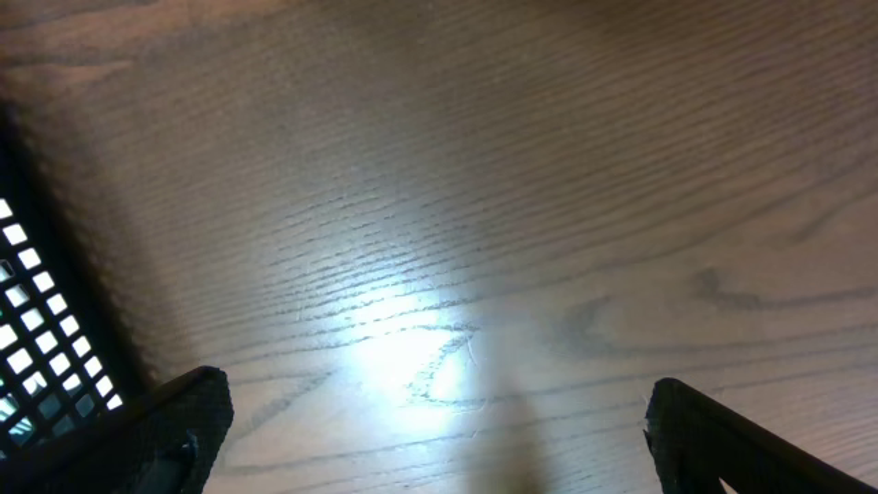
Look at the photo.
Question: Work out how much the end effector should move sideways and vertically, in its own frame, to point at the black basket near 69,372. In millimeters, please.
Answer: left 176 mm and down 73 mm

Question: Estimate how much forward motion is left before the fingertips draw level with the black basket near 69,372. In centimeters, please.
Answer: 9.4 cm

